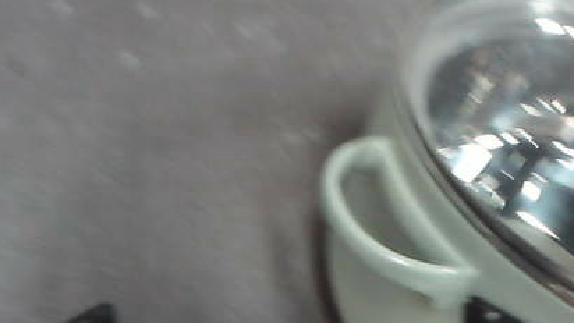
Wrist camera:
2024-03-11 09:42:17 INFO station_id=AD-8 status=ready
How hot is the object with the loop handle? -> I can't tell its temperature from a photo.
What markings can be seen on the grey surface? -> Faint, blurry pale specks
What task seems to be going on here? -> The gripper seems to be moving near a lidded pot, perhaps to handle it.
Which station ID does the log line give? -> The log line gives the station ID as AD-8.
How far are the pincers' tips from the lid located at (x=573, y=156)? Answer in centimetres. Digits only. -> 30.8
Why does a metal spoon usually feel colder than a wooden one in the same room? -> Metal conducts heat away from your hand faster than wood does.
